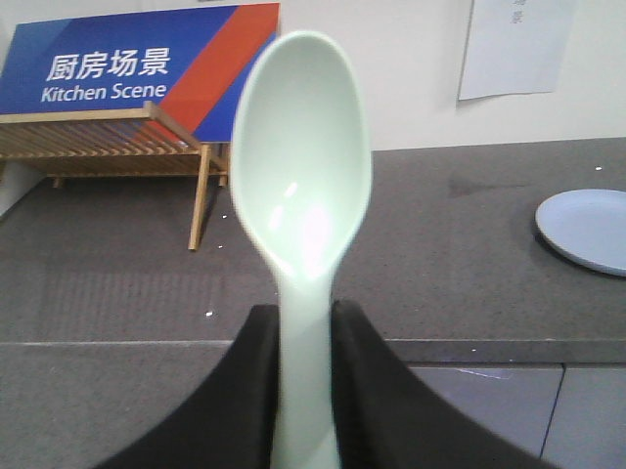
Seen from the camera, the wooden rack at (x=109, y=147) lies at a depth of 34.5 in.
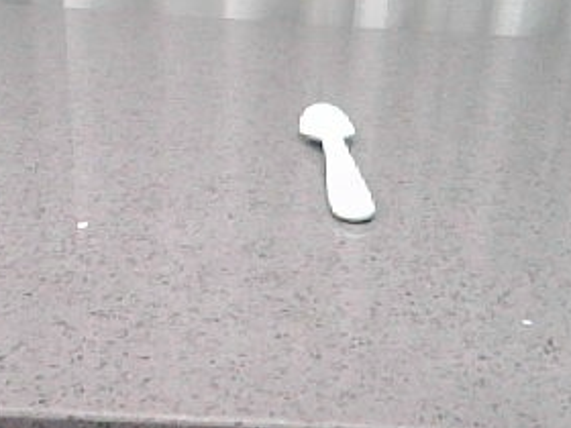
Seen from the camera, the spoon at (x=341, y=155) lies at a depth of 21.9 in.
